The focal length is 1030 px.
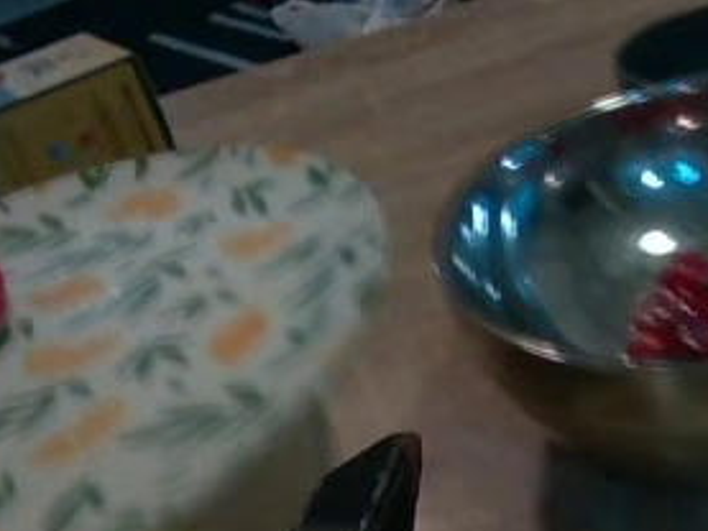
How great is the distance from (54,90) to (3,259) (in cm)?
29.6

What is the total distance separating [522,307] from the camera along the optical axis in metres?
0.296

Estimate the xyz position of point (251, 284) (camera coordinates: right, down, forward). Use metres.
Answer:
(-0.022, 0.004, 0.236)

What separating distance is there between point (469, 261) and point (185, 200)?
7.9 cm

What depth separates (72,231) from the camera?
29.1 centimetres

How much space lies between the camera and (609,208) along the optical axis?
12.69 inches

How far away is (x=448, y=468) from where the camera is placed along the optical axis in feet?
1.007

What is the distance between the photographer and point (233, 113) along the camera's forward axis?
684 mm

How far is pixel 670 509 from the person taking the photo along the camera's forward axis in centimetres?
26.4

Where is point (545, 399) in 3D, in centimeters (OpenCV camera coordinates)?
(4.7, 3.2, 24.2)

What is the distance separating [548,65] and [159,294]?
417 mm

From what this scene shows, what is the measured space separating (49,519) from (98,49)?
1.505 feet

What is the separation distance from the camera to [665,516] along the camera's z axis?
10.32 inches

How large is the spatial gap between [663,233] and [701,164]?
26 mm

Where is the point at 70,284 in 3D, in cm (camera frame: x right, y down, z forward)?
(-6.9, 0.5, 26.7)

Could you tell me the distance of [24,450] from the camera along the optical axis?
0.209 metres

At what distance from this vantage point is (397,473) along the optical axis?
0.096 meters

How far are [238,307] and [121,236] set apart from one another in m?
0.063
